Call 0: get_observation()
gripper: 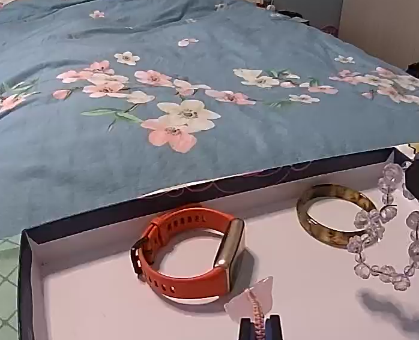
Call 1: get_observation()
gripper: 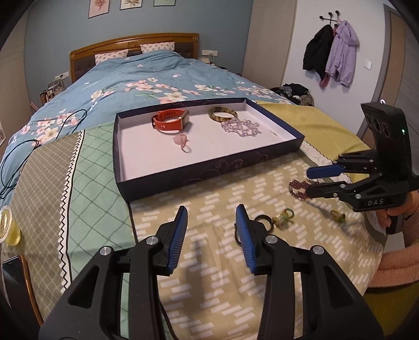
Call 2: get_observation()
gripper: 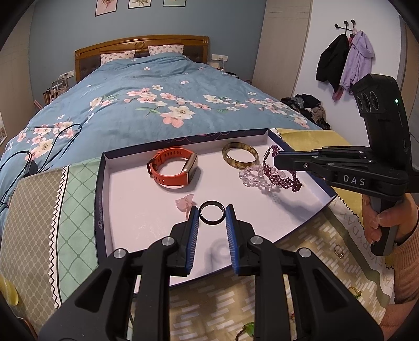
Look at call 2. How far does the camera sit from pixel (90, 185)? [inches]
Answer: Maybe 7.2 inches.
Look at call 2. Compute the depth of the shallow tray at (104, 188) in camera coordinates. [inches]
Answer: It's roughly 6.6 inches from the lens.
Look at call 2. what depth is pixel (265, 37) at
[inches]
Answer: Pixel (265, 37) sits about 69.1 inches away.
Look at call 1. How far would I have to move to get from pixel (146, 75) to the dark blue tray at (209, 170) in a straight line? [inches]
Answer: Looks like 37.8 inches.
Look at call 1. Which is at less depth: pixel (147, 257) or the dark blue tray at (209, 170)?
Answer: The closer one is pixel (147, 257).
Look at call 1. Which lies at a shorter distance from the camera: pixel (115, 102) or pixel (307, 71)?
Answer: Pixel (115, 102) is in front.
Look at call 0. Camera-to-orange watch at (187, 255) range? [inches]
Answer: Around 9.0 inches.
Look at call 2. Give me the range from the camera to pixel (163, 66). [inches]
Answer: Roughly 52.4 inches.
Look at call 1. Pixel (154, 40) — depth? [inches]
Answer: Approximately 58.7 inches.
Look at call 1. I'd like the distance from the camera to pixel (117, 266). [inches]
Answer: 2.4 inches, roughly.
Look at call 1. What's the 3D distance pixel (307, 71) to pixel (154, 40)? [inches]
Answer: About 75.7 inches, straight-line.
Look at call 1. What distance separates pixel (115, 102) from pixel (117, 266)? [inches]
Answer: 22.6 inches or so.
